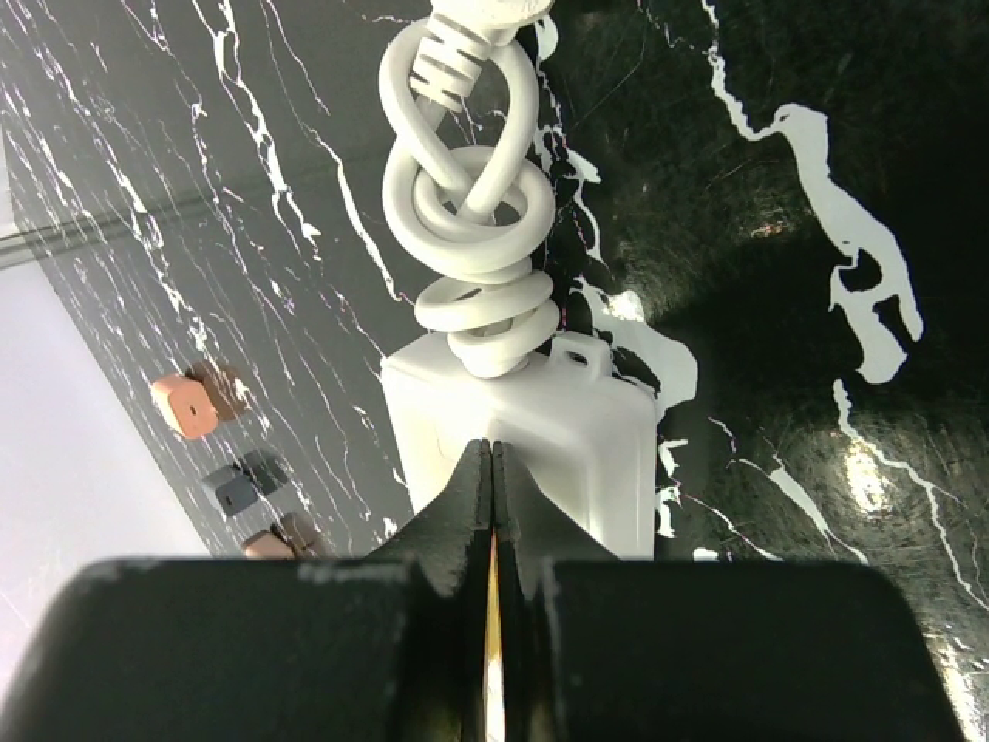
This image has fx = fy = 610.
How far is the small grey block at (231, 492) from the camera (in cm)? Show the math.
Physical size ≈ 3.9 cm
Endpoints: (217, 471), (243, 509)
Size in the image = √((243 − 217)² + (509 − 471)²) = 46 px
Distance from the camera = focal length × physical size / size in the image = 610 × 3.9 / 46 = 51.7 cm
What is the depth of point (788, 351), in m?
0.120
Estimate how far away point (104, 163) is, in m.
0.382
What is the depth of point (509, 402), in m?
0.144
